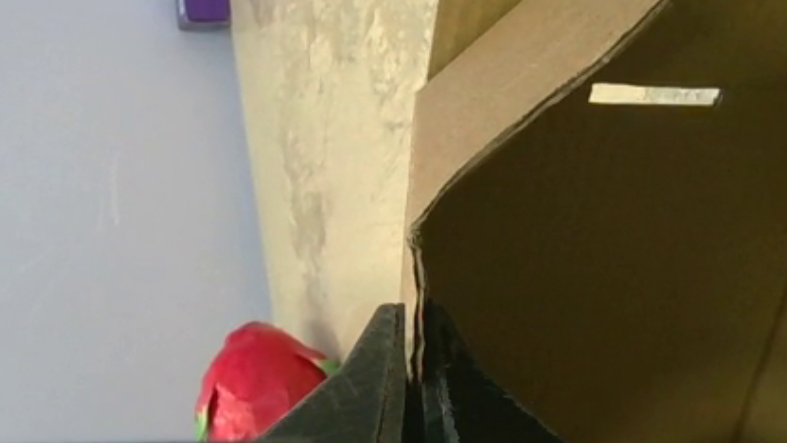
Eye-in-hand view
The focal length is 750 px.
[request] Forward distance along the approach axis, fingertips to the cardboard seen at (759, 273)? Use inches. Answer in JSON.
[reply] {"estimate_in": 1.2}
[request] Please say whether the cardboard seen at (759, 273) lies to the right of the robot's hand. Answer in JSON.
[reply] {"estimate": true}
